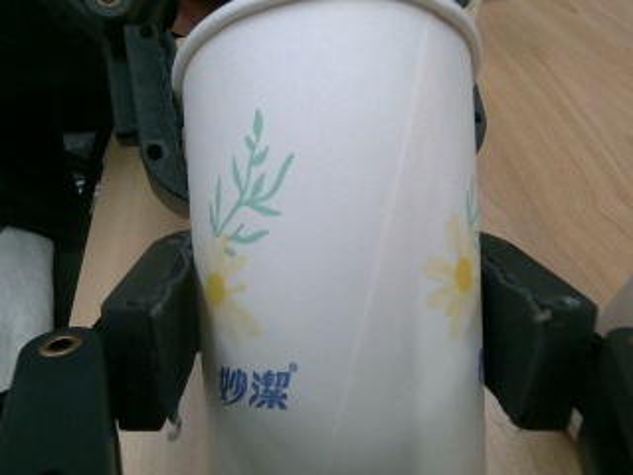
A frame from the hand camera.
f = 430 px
What distance is point (554,218) from the camera at in cm? Tell me briefly.
Answer: Approximately 24.2 cm.
For this image, determine the depth of point (396,177). (in cm) Tell me briefly.
Answer: Approximately 7.3 cm.
How much distance separates the camera from point (38,190) in cm? Tell me briefly.
Answer: Approximately 32.5 cm.
Of point (198,74) and point (596,220), which one is farther from the camera? Answer in a sentence.
Answer: Point (596,220) is the farther one.
